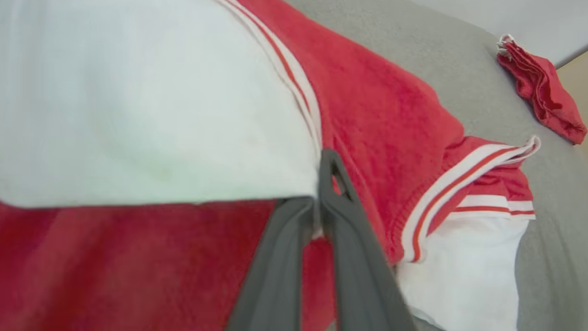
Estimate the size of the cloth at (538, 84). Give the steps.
Actual span ~ 20.2 cm
Edge pixels: (508, 34), (574, 144)
Apparent span = sqrt((574 - 508)**2 + (144 - 34)**2) = 128 px
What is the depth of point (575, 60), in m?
1.100
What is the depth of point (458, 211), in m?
0.197
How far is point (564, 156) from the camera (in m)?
0.398
